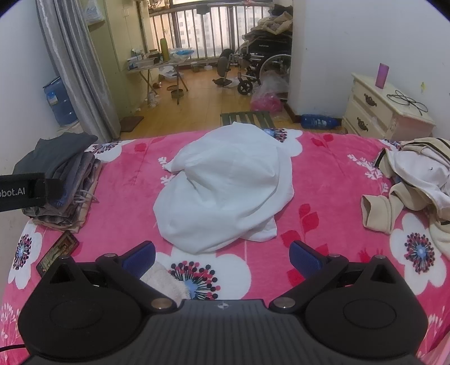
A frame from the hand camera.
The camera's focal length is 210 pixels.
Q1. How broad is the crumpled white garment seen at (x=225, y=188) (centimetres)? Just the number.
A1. 32.6

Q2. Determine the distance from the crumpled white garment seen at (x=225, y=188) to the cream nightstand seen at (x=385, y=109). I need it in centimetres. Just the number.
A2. 101.1

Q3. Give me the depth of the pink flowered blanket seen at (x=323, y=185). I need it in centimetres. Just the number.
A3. 50.5

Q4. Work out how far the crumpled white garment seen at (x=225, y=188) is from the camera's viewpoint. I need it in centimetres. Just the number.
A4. 42.9

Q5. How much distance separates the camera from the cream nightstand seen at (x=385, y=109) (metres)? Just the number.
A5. 0.801

